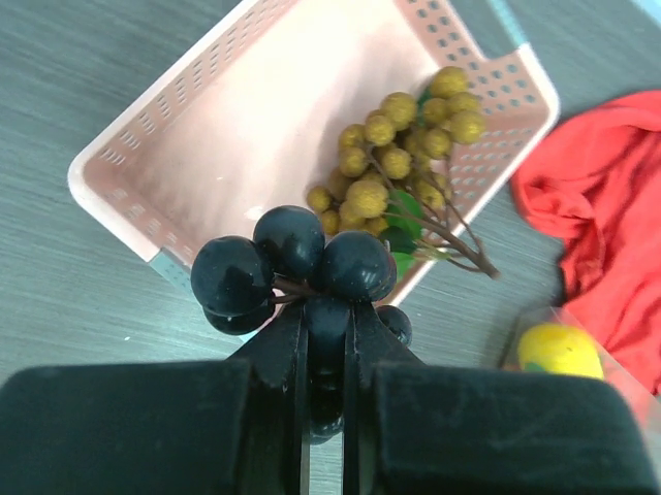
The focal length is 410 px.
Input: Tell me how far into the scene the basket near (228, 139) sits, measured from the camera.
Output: I'd estimate 0.315 m.
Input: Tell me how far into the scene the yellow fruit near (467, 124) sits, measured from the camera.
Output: I'd estimate 0.251 m.
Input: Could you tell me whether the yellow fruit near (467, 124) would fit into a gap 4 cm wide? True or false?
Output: True
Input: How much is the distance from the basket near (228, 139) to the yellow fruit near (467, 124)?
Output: approx 0.176 m
